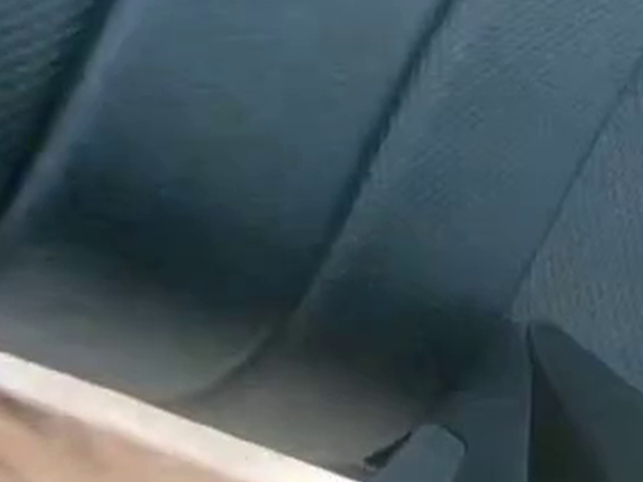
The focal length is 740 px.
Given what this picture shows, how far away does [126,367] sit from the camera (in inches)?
3.78

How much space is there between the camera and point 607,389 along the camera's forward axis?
0.255ft

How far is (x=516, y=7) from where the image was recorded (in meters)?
0.088

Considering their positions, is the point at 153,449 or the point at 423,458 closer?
the point at 423,458

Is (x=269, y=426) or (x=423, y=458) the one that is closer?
(x=423, y=458)

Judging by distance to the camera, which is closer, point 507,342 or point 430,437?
point 430,437

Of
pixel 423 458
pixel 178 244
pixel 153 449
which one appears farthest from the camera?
pixel 153 449

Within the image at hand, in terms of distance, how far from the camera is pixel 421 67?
0.087 meters

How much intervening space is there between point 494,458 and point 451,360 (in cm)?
3.3

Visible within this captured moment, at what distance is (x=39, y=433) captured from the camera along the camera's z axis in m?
0.116

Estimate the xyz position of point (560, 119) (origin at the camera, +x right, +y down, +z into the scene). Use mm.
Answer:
(31, -16, 93)

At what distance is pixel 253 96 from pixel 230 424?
0.148 ft

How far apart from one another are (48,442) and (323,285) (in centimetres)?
5.2

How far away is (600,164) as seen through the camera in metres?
0.123

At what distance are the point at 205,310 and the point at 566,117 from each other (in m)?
0.051

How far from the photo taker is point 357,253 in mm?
91

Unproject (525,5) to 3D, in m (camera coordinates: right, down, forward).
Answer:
(0.025, -0.029, 0.088)

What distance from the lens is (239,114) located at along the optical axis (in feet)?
0.276

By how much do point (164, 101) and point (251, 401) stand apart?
4.0 cm

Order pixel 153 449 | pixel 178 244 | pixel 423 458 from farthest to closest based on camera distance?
1. pixel 153 449
2. pixel 178 244
3. pixel 423 458

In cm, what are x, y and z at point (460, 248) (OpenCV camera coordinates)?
(1.8, 0.1, 9.4)

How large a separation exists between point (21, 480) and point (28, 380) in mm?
14

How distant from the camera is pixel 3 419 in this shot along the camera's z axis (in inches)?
4.53
